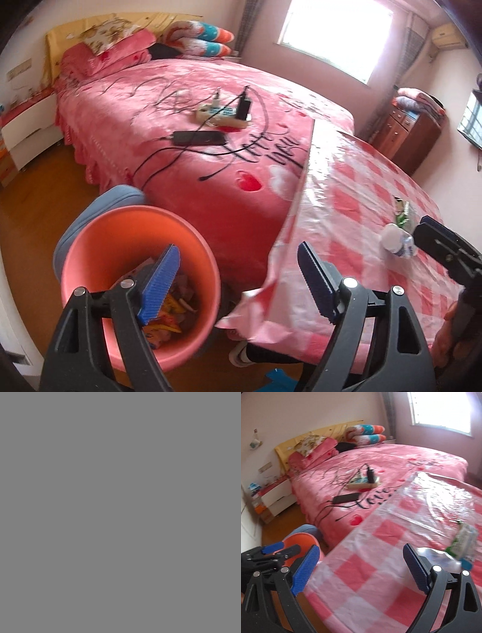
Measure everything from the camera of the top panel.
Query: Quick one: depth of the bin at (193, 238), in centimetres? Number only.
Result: 23.9
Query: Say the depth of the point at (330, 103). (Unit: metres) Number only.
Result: 1.310
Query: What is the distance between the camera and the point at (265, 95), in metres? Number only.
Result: 0.843
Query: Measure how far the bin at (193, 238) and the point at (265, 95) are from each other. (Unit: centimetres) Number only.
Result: 86.0
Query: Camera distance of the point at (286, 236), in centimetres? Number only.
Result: 20.7
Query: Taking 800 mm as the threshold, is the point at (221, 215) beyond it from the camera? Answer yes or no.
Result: No
